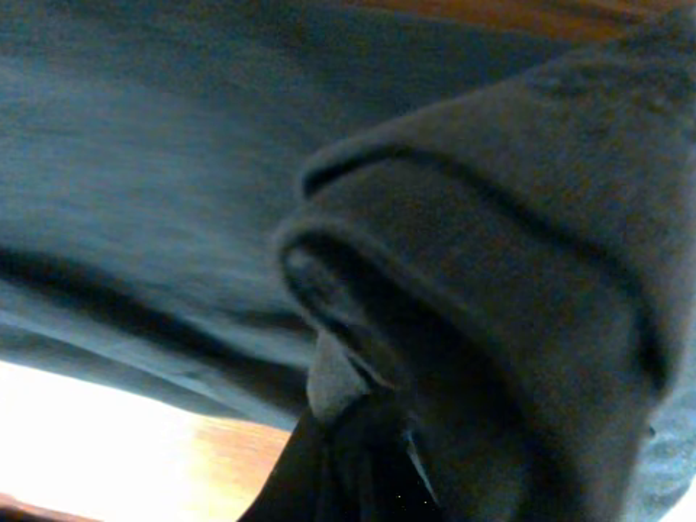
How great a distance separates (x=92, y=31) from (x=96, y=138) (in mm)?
32

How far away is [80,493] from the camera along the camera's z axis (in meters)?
0.280

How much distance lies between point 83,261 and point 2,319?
47 mm

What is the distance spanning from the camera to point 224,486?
25.1cm

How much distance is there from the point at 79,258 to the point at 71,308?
2.1 centimetres

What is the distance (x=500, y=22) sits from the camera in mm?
110

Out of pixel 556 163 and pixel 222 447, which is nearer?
pixel 556 163

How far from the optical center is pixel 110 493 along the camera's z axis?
27.5 cm

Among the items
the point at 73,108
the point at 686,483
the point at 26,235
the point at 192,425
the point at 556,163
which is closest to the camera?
the point at 556,163

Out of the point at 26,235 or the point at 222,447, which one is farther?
the point at 222,447

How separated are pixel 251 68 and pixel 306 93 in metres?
0.015

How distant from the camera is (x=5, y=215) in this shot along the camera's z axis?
0.509ft

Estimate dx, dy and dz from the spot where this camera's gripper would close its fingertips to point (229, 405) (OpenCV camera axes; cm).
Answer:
(-4.9, 2.6, 10.3)

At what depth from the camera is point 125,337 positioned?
0.579 feet

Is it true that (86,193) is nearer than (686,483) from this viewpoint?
Yes

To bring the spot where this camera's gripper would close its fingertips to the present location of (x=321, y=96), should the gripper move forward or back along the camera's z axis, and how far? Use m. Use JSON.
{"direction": "forward", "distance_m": 0.025}

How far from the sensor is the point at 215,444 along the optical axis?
0.756 feet

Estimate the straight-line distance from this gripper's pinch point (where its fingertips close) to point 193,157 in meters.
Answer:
0.089

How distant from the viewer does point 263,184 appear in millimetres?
138

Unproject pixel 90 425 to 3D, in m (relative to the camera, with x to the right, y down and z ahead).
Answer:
(-0.132, 0.084, 0.238)

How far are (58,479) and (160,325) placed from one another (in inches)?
6.88

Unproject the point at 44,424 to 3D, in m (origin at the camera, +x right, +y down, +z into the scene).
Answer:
(-0.159, 0.086, 0.244)

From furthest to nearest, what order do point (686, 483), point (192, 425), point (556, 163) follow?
point (192, 425) > point (686, 483) > point (556, 163)

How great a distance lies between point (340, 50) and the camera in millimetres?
113

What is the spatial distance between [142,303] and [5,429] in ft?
0.516

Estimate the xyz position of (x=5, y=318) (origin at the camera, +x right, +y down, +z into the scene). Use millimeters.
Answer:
(-130, 22, 176)

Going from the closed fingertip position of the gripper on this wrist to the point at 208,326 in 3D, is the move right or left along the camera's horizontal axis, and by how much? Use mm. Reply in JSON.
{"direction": "left", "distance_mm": 50}
